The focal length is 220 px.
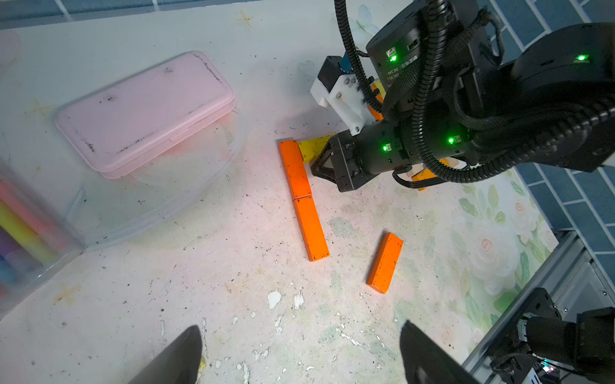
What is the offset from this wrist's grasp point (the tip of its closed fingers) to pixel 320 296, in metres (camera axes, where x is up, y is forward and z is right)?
(-0.072, 0.216, 0.028)

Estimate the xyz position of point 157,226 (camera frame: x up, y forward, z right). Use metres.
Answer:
(-0.024, 0.272, -0.180)

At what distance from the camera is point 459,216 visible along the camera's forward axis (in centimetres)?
42.6

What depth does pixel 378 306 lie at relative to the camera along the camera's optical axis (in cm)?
33.4

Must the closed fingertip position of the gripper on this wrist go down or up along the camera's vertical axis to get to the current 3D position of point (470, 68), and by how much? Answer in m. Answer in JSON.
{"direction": "up", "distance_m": 0.134}

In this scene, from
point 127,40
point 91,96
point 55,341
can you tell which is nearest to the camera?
point 55,341

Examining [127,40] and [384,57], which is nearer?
[384,57]

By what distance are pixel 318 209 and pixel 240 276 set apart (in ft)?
0.48

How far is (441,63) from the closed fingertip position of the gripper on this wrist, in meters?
0.18

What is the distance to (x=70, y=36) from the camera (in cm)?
29.2

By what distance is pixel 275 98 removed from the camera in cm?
36.2

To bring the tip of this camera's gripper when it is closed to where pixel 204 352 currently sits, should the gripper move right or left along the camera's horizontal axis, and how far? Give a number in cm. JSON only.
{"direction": "left", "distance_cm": 11.4}

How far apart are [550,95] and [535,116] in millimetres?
14

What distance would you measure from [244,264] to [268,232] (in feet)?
0.17

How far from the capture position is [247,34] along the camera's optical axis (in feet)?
1.23

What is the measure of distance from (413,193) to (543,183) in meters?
0.38

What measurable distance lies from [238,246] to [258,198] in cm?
6.9

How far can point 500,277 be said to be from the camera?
0.42m

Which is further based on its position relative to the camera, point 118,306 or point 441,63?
point 118,306

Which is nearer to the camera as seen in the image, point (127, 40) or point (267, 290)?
point (267, 290)

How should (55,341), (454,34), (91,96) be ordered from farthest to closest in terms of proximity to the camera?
(91,96), (55,341), (454,34)

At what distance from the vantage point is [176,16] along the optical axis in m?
0.34

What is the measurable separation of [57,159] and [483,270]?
2.238 feet

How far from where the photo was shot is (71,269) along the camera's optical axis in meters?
0.24

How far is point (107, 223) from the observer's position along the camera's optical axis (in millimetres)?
258

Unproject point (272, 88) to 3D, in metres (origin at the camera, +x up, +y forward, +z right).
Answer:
(0.186, 0.364, -0.048)

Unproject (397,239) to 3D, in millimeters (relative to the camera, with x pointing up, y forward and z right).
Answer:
(-53, 355, 161)
